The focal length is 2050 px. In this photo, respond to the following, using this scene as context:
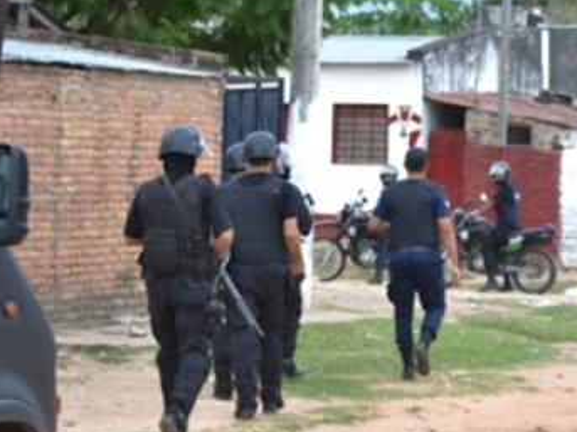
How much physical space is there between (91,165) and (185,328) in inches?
322

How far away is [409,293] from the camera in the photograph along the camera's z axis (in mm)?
16380

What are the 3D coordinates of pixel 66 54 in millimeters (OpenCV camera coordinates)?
(-2113, -1537, 19527)

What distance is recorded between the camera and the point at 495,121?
41256mm

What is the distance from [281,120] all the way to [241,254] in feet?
38.0

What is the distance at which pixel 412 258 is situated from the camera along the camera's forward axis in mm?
16270

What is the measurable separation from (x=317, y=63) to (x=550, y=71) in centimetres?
3189

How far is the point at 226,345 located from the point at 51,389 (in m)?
6.72

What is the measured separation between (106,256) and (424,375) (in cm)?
416

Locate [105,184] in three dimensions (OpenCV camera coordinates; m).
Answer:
(-1.78, -0.31, 19.95)

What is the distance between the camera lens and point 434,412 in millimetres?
15068

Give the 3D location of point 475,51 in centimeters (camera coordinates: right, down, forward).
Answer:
(420, -371, 4606)

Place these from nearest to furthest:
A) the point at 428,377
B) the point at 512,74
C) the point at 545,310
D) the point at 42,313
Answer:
the point at 42,313 → the point at 428,377 → the point at 545,310 → the point at 512,74

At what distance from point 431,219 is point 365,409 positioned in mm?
1978

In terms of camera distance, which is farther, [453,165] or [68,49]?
[453,165]

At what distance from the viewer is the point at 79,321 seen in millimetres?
19640

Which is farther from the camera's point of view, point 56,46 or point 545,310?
point 545,310

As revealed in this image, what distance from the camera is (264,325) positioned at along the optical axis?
13.9 m

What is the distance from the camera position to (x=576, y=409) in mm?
15818

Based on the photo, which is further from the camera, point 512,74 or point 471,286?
point 512,74

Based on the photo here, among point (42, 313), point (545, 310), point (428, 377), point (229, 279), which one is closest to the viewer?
point (42, 313)

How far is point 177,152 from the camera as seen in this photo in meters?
11.9

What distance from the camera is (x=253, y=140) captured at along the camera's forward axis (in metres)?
13.7
